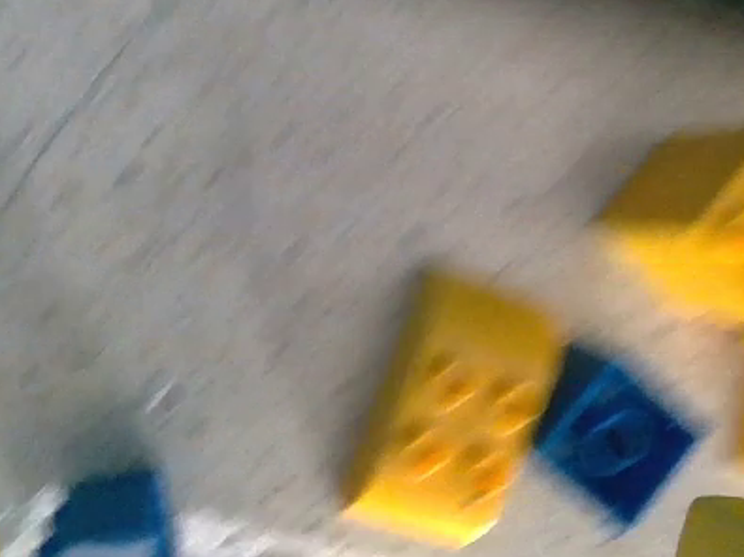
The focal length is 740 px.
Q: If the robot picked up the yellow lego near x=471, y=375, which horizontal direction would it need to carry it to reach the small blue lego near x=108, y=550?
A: left
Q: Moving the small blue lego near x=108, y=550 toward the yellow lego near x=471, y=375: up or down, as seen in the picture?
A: up
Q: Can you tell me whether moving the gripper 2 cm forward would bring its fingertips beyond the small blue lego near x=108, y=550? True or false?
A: false
